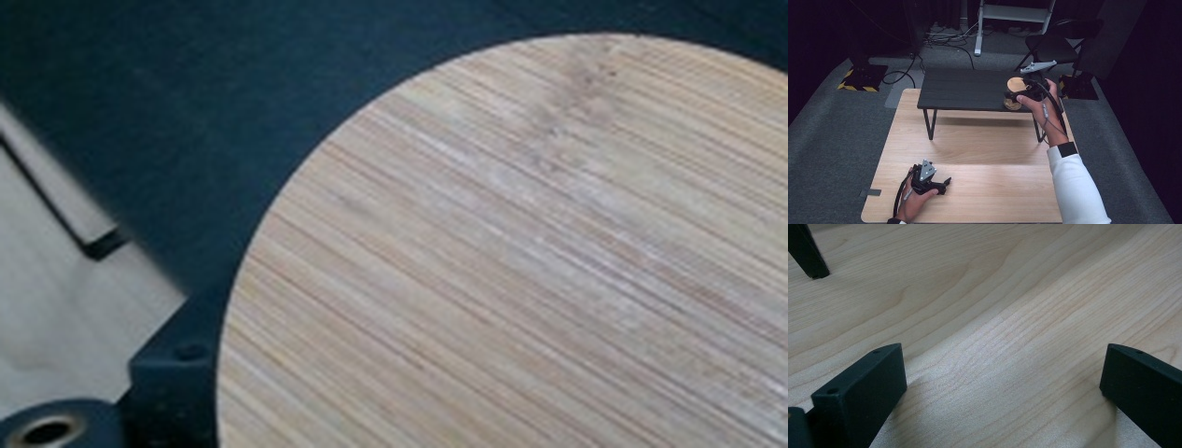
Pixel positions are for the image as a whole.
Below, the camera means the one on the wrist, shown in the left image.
<question>If I drew a straight line from the lid located at [634, 345] to the surface at [690, 80], how long would it be?
A: 3.2 centimeters
B: 1.6 centimeters
C: 6.2 centimeters</question>
<answer>A</answer>
<question>Let me know the depth of the lid located at [634, 345].
A: 3.6 centimeters
B: 1.9 centimeters
C: 6.5 centimeters</question>
<answer>C</answer>
<question>What's the 3D distance the surface at [669, 333] to the surface at [287, 308]?
A: 3.5 centimeters
B: 6.9 centimeters
C: 13.3 centimeters</question>
<answer>A</answer>
